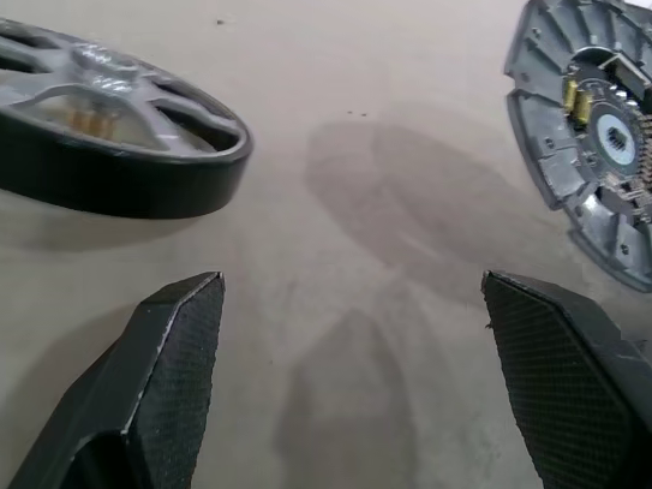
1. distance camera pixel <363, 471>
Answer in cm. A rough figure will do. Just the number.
10
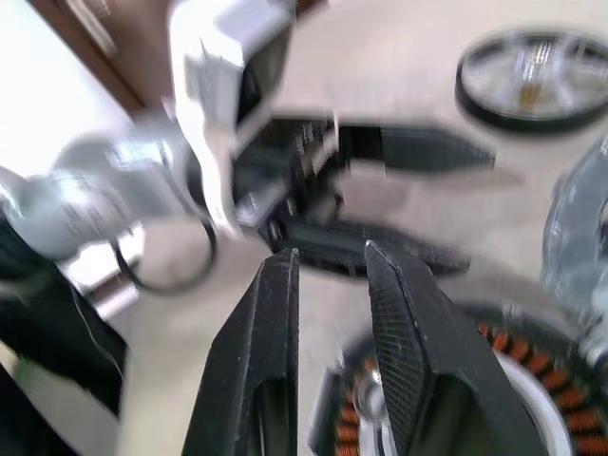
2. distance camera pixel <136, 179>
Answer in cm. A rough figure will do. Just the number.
19
